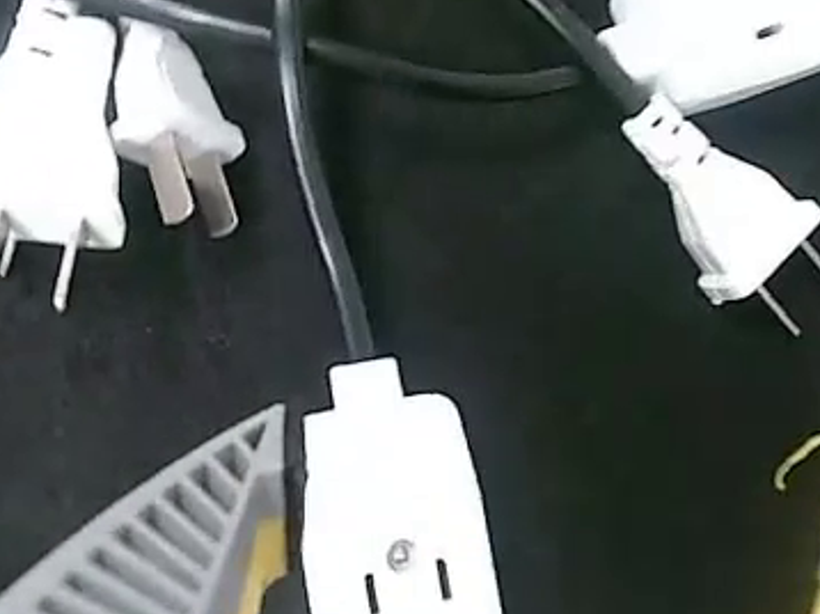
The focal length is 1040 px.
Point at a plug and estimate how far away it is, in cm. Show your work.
Pixel: (731, 218)
Opposite edges: (694, 262), (759, 168)
Size in the image = sqrt((759 - 694)^2 + (262 - 168)^2) = 114 px
True size: about 2.1 cm
Distance from the camera = focal length * true size / size in the image = 1040 * 2.1 / 114 = 19.2 cm
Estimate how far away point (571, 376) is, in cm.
19.8
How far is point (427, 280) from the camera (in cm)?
19.7
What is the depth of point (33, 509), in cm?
18.2
